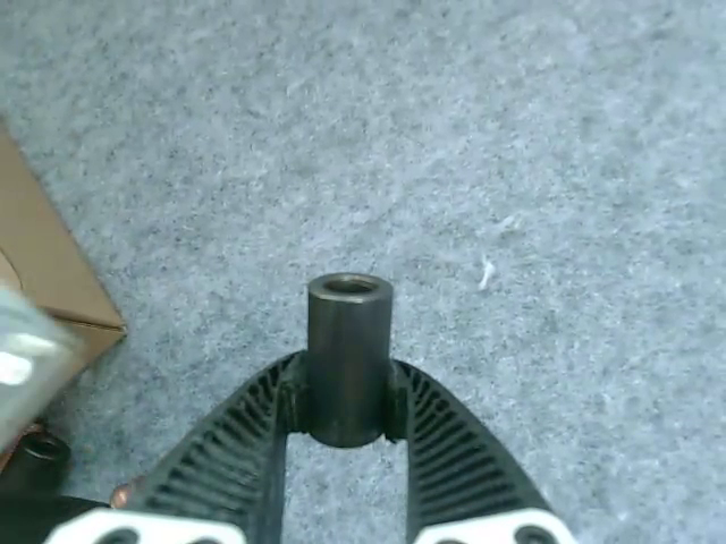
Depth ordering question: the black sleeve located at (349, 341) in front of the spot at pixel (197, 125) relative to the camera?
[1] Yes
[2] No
[1]
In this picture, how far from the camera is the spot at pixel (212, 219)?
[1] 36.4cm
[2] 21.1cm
[2]
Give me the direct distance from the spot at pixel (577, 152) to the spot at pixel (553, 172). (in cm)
1.2cm
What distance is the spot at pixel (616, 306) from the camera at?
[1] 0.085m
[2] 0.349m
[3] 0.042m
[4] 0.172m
[4]
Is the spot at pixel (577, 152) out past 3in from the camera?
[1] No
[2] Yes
[2]
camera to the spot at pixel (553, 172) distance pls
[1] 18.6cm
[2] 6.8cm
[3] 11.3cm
[1]
